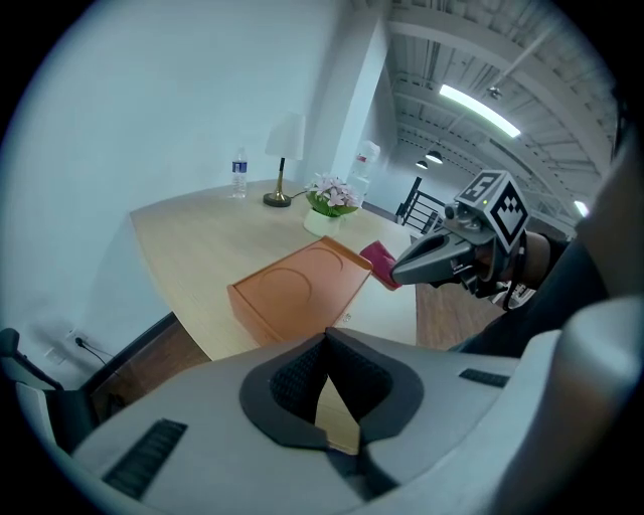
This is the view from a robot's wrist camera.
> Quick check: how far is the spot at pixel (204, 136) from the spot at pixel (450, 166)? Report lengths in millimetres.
5799mm.
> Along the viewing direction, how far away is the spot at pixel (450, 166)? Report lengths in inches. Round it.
136in.
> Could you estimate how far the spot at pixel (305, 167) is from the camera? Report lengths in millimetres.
1319mm.
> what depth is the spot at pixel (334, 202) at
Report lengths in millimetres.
427mm.
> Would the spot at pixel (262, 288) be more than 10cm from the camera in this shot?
Yes.
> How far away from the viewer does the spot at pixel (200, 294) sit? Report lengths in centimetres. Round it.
23cm.
